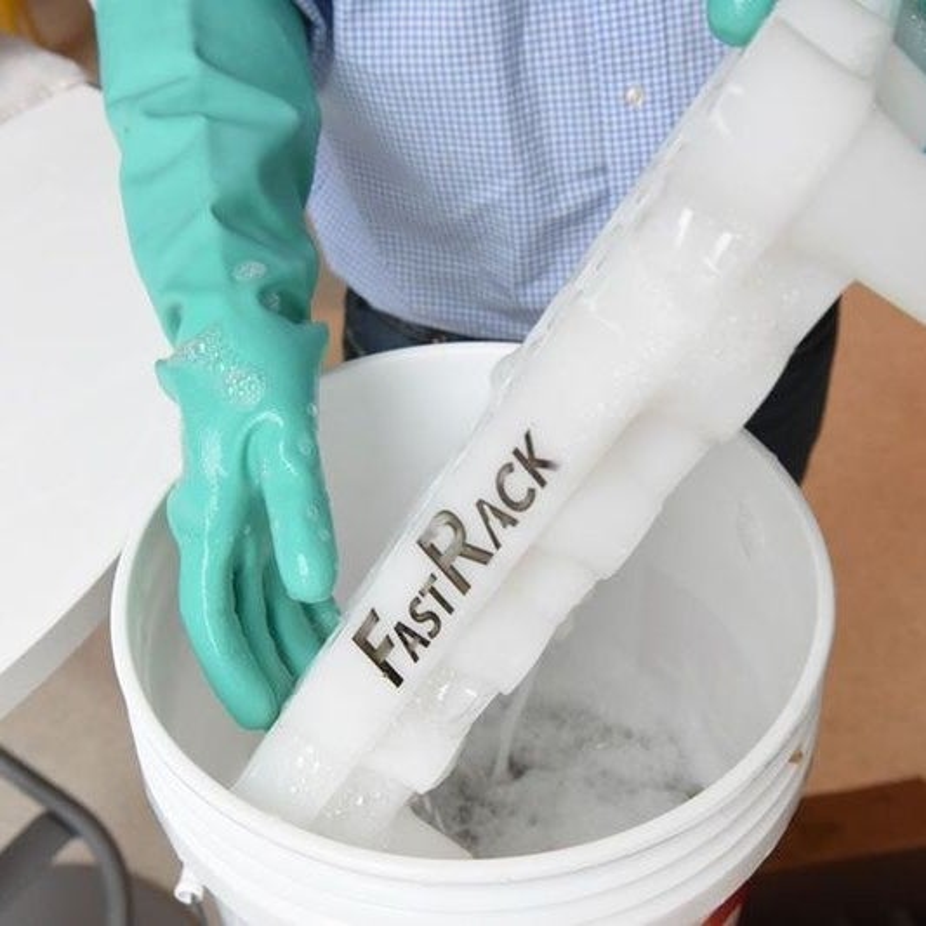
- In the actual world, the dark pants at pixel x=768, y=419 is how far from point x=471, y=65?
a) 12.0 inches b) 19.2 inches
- a
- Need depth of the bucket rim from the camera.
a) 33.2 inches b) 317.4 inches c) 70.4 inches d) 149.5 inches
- a
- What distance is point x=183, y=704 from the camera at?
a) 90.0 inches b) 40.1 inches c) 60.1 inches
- b
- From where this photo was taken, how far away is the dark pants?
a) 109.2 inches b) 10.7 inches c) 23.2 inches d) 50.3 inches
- d
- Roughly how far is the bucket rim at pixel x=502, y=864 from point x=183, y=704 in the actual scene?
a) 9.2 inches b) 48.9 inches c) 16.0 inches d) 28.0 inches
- a
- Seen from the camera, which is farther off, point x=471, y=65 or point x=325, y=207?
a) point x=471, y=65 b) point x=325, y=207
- b
